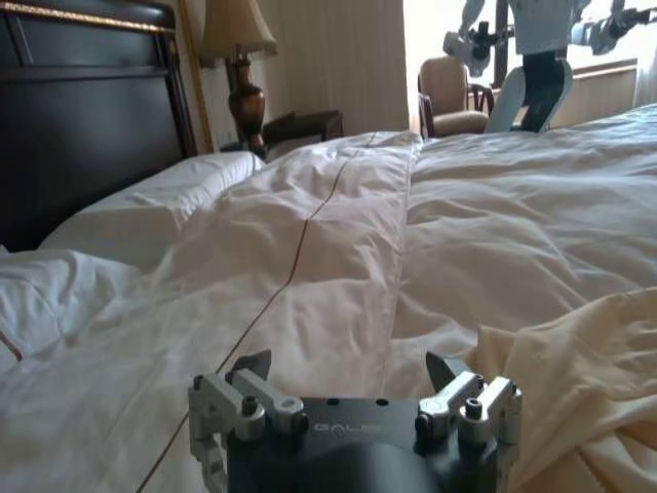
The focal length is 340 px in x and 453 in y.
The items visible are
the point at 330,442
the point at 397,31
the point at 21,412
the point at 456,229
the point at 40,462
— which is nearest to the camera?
the point at 330,442

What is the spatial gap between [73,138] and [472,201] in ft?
4.089

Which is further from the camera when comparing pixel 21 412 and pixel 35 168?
pixel 35 168

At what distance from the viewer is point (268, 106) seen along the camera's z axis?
2772mm

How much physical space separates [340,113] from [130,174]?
2.071 m

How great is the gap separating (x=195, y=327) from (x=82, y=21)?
1.174 metres

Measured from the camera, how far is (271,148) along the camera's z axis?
2.093 m

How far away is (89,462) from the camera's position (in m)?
0.283

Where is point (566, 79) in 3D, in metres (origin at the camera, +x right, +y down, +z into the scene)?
(1.056, -0.581, 1.502)

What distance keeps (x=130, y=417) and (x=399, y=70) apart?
3.164 meters

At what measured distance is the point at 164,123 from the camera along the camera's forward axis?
4.991 feet

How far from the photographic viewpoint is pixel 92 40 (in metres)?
1.178

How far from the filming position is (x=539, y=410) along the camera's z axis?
0.274 meters

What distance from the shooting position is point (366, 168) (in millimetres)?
892

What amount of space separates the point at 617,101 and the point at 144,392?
488.2 centimetres

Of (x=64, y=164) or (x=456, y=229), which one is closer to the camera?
(x=456, y=229)

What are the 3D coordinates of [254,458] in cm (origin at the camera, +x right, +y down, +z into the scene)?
(-2.7, 5.3, 11.4)

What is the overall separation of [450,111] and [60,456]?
3.618m

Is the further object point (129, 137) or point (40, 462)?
point (129, 137)

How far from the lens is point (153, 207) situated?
905 millimetres

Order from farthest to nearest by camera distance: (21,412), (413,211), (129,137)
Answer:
(129,137) > (413,211) > (21,412)

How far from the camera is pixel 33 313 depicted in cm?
57.6

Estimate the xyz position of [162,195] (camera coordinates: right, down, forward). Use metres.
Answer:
(-0.505, -0.122, 0.983)
